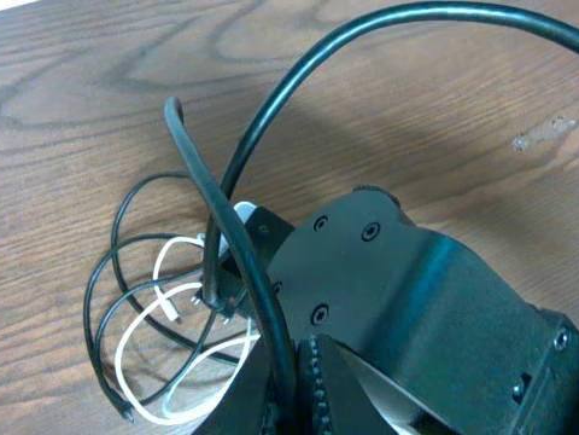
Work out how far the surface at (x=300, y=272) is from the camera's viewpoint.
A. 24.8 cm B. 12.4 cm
B. 12.4 cm
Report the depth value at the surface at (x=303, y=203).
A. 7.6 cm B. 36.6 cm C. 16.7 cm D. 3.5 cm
B. 36.6 cm
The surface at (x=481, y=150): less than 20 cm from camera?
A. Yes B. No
B. No
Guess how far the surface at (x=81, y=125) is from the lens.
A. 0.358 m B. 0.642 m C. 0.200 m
A. 0.358 m
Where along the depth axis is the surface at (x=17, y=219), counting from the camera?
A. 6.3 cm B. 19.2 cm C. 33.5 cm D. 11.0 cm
C. 33.5 cm
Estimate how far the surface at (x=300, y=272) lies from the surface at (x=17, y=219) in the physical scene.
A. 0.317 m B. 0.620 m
A. 0.317 m
